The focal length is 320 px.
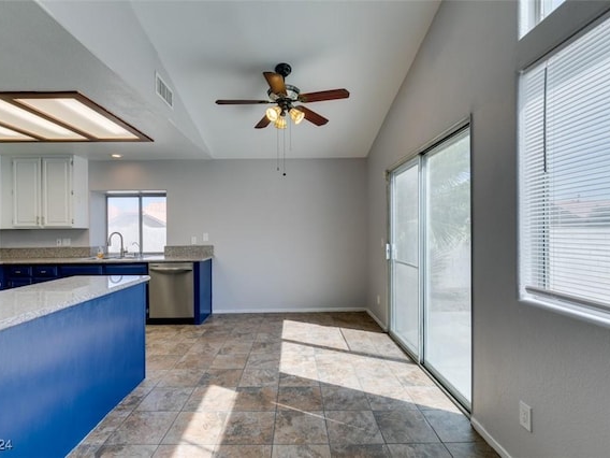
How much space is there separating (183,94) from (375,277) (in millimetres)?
3482

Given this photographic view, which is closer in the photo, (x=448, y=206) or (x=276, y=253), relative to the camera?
(x=448, y=206)

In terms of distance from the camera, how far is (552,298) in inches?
62.5

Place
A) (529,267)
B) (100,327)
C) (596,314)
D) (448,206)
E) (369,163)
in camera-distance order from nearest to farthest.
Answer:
(596,314)
(529,267)
(100,327)
(448,206)
(369,163)

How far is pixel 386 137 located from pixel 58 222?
4.74 metres

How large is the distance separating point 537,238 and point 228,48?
2.88 m

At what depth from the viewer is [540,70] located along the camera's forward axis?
163cm

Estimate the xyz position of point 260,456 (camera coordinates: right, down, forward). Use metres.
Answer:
(-0.26, 1.32, 1.87)

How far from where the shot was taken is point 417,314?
330 centimetres

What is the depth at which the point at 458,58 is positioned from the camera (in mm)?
2384

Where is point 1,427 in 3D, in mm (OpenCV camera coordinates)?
(-1379, 900, 1417)

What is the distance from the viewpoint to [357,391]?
8.63ft

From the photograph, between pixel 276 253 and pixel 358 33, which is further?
pixel 276 253

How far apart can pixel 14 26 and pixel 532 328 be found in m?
3.17

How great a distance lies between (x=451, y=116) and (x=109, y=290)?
2.76 meters

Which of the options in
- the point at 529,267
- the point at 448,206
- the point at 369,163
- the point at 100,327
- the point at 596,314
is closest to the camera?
the point at 596,314

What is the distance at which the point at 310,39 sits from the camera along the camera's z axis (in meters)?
2.94

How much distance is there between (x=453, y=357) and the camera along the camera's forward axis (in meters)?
2.62

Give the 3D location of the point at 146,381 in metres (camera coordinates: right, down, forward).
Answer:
(-1.40, 1.34, 2.80)

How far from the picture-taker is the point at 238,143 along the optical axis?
4644 millimetres

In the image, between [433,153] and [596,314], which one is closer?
[596,314]

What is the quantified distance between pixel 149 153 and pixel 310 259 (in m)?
2.88

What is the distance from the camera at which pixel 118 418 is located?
2.22m
